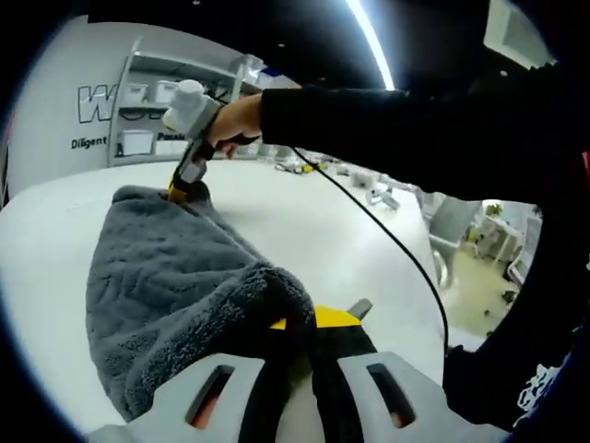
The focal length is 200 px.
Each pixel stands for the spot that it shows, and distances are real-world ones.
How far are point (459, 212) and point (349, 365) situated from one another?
41.72 inches

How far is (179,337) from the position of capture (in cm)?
6.4

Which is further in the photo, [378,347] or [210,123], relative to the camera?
[210,123]

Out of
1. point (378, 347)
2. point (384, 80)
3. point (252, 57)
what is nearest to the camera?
point (378, 347)

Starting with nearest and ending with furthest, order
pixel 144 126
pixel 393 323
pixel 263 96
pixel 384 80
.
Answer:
pixel 393 323, pixel 263 96, pixel 144 126, pixel 384 80

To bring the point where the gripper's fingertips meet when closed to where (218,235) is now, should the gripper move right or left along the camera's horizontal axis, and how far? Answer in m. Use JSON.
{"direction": "left", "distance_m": 0.078}

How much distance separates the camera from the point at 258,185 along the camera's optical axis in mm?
602

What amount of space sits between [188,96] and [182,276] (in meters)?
0.203

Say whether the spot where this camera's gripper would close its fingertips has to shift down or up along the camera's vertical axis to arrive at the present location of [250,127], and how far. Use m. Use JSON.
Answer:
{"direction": "up", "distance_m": 0.175}

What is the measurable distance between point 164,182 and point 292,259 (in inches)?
18.83

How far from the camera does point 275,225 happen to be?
1.025ft

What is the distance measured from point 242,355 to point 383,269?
0.218 m

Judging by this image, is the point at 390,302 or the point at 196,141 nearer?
the point at 390,302

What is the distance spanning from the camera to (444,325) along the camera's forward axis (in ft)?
0.439

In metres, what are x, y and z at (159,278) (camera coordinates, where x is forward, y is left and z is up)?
(0.110, 0.098, -0.041)

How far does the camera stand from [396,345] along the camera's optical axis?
11.8cm

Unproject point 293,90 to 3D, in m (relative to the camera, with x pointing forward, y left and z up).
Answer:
(0.205, 0.005, 0.163)

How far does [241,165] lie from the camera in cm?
105.8

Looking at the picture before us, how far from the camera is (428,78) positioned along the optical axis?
2373mm

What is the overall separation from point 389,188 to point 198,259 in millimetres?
1194

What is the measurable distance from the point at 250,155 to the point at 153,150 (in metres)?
1.495

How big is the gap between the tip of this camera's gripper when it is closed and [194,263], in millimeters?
83

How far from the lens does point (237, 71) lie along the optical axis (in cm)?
212.3

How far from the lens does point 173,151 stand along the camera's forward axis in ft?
6.517

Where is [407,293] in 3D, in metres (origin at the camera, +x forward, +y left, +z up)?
(0.190, -0.128, -0.083)

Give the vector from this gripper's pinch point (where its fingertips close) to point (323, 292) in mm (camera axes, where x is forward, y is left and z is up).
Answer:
(53, -27, -17)

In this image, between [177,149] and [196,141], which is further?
[177,149]
